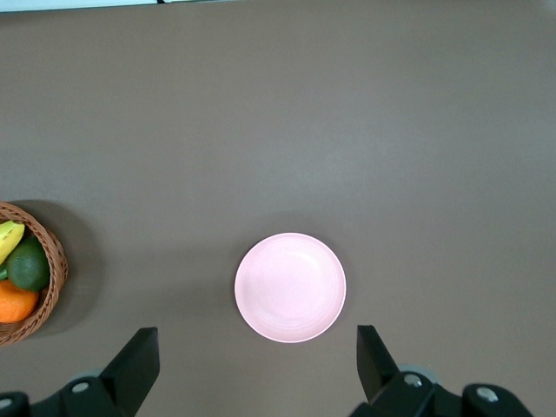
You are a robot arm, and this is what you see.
Planning a pinch grasp on the pink plate: how wide is it?
A. 62 millimetres
B. 196 millimetres
C. 134 millimetres
D. 91 millimetres
B
